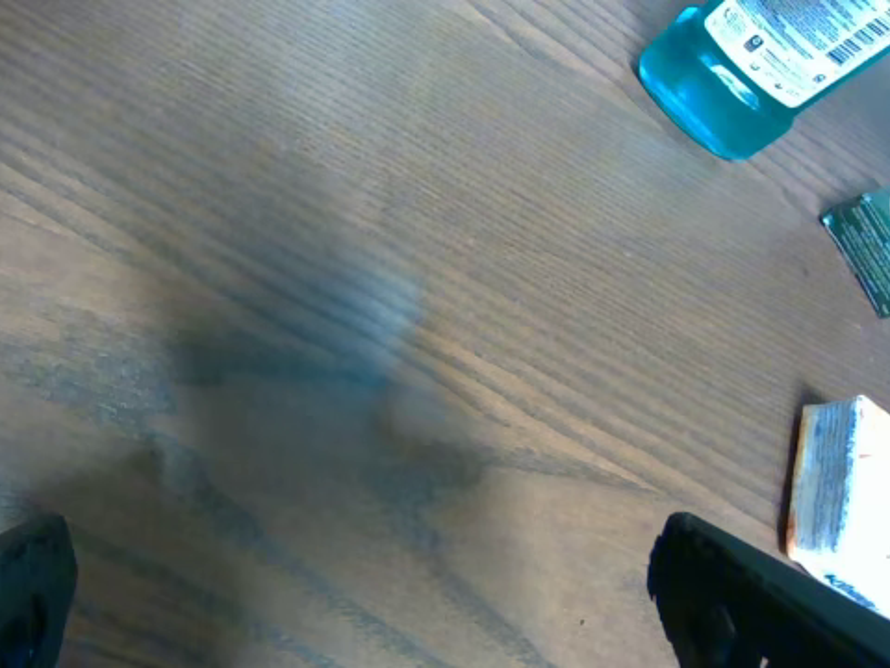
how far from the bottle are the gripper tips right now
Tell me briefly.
29.5cm in a straight line.
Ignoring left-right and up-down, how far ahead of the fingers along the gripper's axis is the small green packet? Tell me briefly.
About 22.5cm along the axis.
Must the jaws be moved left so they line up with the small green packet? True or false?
false
